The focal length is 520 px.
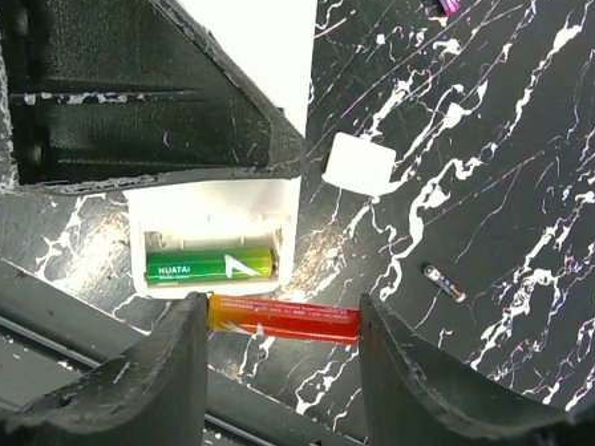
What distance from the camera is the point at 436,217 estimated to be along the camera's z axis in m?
0.404

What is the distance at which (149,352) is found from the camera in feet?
0.321

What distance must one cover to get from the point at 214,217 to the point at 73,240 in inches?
7.82

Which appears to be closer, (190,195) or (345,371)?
(190,195)

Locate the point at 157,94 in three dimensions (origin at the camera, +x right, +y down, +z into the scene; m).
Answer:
(-0.036, -0.033, 0.133)

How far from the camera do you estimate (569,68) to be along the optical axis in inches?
16.06

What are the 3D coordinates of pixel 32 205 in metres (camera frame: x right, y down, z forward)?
(-0.160, -0.011, 0.313)

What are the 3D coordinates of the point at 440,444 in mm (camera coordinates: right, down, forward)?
(18, 29, 66)

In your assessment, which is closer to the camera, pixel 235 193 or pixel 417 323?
pixel 235 193

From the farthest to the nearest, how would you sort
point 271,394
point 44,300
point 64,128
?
point 271,394 → point 44,300 → point 64,128

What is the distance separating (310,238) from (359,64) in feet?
0.407

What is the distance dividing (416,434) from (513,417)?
0.066 feet

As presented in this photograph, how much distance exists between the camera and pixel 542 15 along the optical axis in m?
0.389

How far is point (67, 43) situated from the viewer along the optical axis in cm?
12.5

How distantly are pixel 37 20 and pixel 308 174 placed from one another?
0.251 meters

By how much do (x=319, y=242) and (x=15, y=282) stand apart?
0.203 meters

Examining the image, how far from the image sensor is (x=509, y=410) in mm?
67

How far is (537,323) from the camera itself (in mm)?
465

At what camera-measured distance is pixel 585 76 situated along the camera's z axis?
41.4 cm

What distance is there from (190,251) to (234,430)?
27.7 centimetres

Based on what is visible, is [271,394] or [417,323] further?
[417,323]

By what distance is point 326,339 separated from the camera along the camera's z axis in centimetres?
14.5

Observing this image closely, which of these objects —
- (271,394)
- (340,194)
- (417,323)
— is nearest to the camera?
(340,194)
